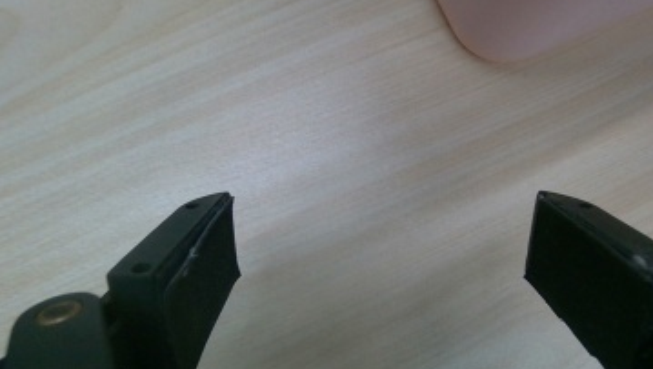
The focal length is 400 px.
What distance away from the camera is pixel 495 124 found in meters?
0.140

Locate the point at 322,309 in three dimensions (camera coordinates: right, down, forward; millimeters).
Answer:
(-1, 41, 127)

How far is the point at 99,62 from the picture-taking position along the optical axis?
0.441 feet

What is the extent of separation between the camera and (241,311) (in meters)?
0.125

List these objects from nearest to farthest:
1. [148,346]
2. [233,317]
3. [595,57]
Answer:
[148,346]
[233,317]
[595,57]

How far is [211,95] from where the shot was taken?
0.135m

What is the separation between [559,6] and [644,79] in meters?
0.070

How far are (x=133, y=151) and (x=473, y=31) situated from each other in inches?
4.77

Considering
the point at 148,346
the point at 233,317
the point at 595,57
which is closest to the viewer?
the point at 148,346

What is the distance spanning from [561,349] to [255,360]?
102mm

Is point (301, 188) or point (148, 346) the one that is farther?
point (301, 188)

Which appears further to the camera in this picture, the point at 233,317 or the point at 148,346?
the point at 233,317

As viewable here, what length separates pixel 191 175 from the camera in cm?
13.1

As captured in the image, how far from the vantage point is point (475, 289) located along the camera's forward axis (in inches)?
5.16

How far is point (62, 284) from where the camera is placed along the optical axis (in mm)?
124

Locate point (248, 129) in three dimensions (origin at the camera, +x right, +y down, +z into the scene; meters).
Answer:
(-0.026, -0.018, 0.134)

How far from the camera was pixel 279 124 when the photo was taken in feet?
0.443

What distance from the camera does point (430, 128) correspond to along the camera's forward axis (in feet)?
0.453

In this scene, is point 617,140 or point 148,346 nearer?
point 148,346

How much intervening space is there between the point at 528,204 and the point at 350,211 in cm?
6.4

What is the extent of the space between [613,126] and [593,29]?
0.037 meters

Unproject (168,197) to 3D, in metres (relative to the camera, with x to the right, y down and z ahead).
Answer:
(-0.051, 0.004, 0.129)

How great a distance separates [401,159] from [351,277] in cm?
4.4
